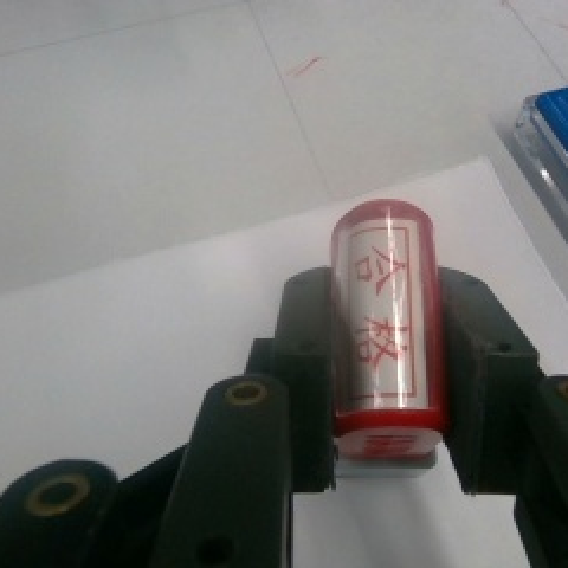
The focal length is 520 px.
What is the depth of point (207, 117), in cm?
16.7
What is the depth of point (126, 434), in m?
0.12
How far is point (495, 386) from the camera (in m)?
0.07
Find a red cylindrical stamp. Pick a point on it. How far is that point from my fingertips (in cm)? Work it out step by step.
Where the fingertips would meet: at (375, 313), depth ~ 11.2 cm
Red cylindrical stamp: at (386, 289), depth ~ 8.3 cm
Ahead = object depth - fingertip depth = 8.3 - 11.2 = -2.9 cm
Right of the fingertips ~ 0.0 cm
Down from the fingertips ~ -0.5 cm
Straight-line distance = sqrt(ahead**2 + right**2 + down**2) = sqrt((-2.9)**2 + 0.0**2 + (-0.5)**2) = 2.9 cm
